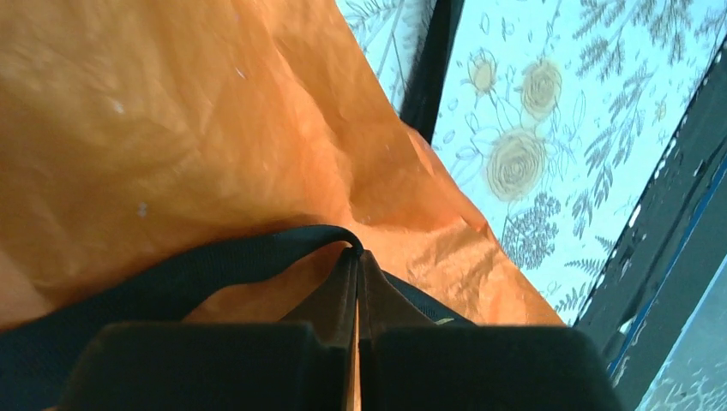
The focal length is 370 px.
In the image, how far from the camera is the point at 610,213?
237 mm

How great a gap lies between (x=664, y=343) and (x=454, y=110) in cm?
28.1

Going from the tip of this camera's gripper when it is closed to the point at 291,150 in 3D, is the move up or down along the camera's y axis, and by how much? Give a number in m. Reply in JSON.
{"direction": "up", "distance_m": 0.041}

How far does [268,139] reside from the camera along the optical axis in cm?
13.7

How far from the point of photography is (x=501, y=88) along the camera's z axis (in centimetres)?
18.5

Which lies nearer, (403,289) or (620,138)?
(403,289)

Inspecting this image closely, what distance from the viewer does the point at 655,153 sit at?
0.774ft

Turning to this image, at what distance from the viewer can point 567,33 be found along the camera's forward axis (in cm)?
18.9

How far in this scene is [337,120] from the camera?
0.147 metres

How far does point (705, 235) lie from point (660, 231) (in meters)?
0.050

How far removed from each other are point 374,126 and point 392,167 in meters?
0.018

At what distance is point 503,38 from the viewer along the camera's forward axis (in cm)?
17.8

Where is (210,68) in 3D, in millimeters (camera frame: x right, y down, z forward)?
(-54, -49, 127)

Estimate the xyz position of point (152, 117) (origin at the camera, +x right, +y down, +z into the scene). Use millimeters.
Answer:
(-70, -30, 121)

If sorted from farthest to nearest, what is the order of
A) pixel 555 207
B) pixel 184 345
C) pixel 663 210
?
pixel 663 210, pixel 555 207, pixel 184 345

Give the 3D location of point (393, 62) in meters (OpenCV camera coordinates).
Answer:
(0.013, -0.065, 0.163)

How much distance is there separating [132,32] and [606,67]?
22.8 centimetres

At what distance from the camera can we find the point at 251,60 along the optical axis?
0.437ft

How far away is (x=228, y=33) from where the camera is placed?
5.08 inches

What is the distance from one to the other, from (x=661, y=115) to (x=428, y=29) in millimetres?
171

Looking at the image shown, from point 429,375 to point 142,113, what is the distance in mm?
127

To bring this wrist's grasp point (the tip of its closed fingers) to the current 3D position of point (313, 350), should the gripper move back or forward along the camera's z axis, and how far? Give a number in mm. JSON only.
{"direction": "back", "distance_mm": 110}

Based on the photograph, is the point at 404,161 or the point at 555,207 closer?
the point at 404,161

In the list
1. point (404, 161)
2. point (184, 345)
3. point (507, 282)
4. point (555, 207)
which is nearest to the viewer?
point (184, 345)

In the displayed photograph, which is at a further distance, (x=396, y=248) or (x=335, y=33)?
(x=396, y=248)

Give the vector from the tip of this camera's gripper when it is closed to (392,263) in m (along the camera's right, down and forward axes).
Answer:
(0.014, 0.005, 0.017)

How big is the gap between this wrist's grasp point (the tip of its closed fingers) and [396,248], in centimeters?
2.3
